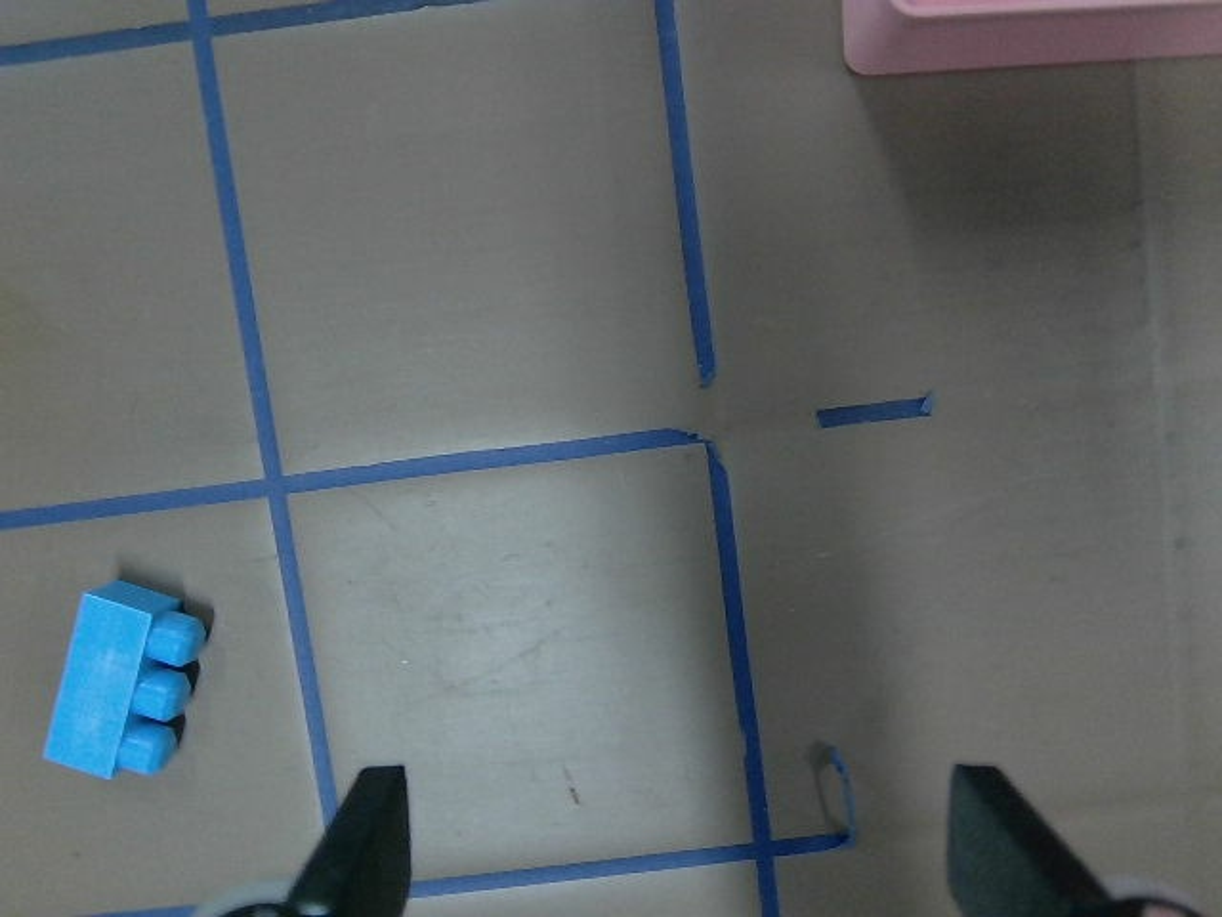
Query: Please estimate the real-world length of the block, taking its longest visible dimension. Report lengths in mm.
Result: 101 millimetres
Query: Camera-to-block range, in mm?
Result: 467 millimetres
